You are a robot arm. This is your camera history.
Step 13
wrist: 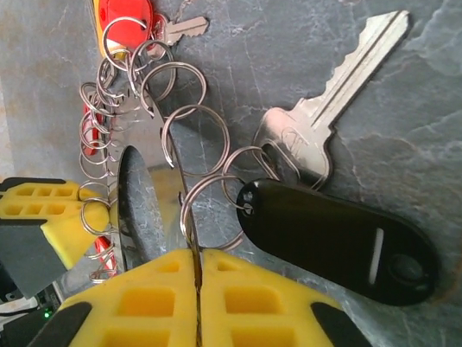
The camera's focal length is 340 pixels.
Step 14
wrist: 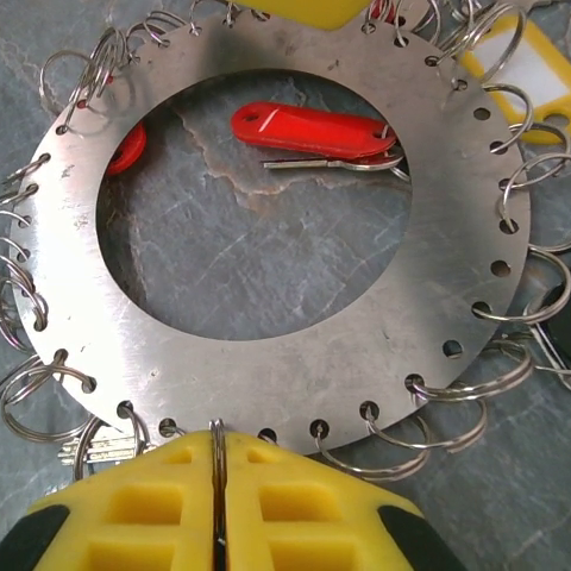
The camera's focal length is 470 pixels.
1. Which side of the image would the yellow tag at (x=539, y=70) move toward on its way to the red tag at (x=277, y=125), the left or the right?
left
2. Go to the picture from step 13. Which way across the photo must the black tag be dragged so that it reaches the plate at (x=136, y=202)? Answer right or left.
left
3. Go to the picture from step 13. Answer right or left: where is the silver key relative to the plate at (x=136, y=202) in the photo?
right
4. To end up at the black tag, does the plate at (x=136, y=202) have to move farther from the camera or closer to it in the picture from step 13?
closer
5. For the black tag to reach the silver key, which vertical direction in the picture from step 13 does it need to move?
up
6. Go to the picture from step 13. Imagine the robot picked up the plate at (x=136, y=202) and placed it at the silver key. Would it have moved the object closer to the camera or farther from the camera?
closer
